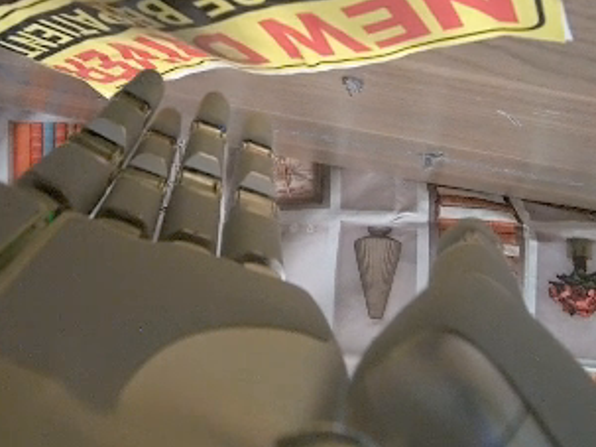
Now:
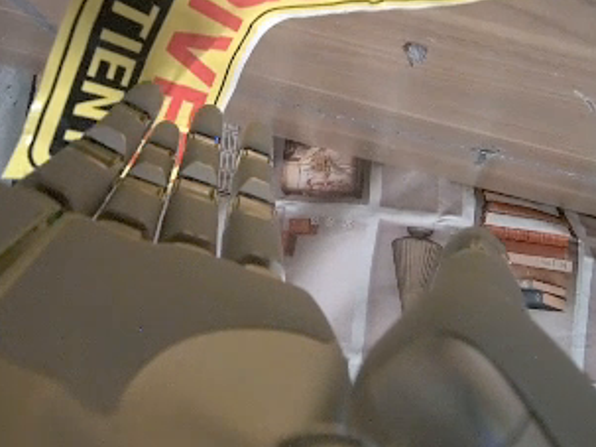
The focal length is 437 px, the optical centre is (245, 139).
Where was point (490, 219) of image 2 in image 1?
[444, 212]
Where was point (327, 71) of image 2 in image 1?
[275, 98]
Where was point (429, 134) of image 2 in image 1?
[379, 144]
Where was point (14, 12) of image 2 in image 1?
out of view
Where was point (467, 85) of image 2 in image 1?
[404, 107]
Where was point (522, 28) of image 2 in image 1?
[443, 65]
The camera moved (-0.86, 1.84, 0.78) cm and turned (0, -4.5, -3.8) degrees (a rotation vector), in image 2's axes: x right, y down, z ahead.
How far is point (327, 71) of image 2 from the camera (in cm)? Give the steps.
In image 1: (275, 98)
Lens distortion: small, but non-square pixels can throw off triangulation
Depth ≈ 30.5 cm
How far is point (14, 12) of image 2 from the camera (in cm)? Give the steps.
In image 1: out of view, so can't triangulate
Depth ≈ 36.0 cm
